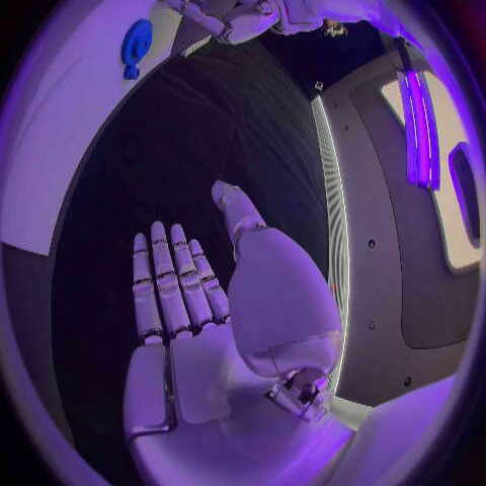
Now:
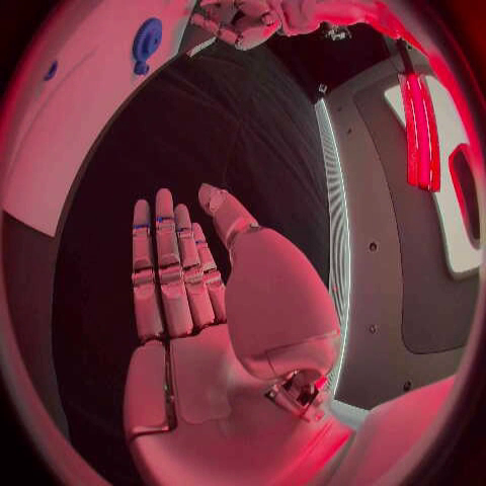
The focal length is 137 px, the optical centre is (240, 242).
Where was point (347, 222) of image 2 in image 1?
[345, 220]
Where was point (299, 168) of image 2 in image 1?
[296, 167]
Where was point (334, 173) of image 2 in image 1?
[332, 172]
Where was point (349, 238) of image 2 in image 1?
[348, 236]
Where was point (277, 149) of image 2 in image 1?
[275, 148]
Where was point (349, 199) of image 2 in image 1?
[347, 198]
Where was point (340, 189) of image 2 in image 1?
[338, 188]
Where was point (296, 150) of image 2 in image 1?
[293, 149]
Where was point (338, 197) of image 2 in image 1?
[336, 196]
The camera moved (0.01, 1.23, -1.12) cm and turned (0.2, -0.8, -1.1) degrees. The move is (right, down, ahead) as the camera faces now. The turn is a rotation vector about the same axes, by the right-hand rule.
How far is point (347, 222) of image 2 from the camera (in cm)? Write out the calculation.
Same point in image 1: (345, 220)
Lens distortion: too large to triangulate
Estimated depth ≈ 137.6 cm
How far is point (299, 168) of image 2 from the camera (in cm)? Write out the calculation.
Same point in image 1: (296, 167)
Lens distortion: too large to triangulate
Estimated depth ≈ 115.6 cm
